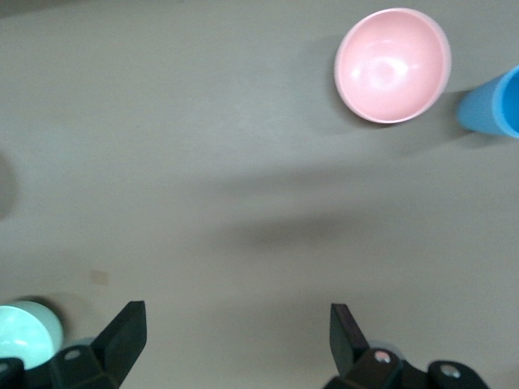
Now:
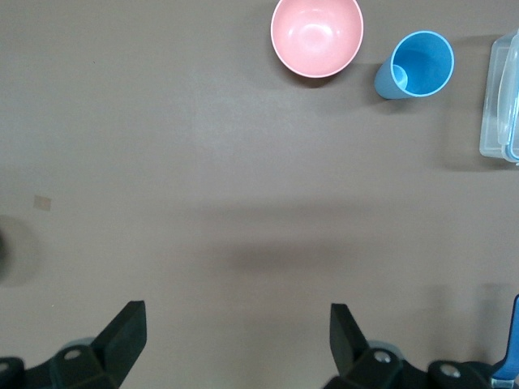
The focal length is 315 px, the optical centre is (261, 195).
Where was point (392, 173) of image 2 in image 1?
[482, 216]
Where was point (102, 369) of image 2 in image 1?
on the gripper
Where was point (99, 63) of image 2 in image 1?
[143, 127]
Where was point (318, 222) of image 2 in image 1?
[398, 276]
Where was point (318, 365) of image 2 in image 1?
out of view
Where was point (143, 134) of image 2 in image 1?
[198, 197]
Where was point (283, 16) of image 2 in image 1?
[347, 56]
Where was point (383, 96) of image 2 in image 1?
[468, 130]
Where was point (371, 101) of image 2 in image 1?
[453, 138]
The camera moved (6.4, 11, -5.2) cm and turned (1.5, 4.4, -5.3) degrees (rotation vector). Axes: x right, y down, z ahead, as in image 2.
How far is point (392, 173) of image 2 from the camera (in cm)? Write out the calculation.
In image 1: (482, 216)
Lens distortion: small
Corrected for the turn = (482, 216) rotated by (-1.5, -4.4, 5.3) degrees = (445, 241)
Disparity in y = 241 − 173 = 68 px
Pixels from centre = 241 − 195 = 46 px
Depth = (focal length × move down − pixels from centre × move ahead) / disparity = (315 × 11 − 46 × (-5.2)) / 68 = (3465 − (-239.2)) / 68 = 3704.2 / 68 = 54.5 cm
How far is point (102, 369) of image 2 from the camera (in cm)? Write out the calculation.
In image 1: it moves with the camera, so can't triangulate
Depth by eye ≈ 10.7 cm
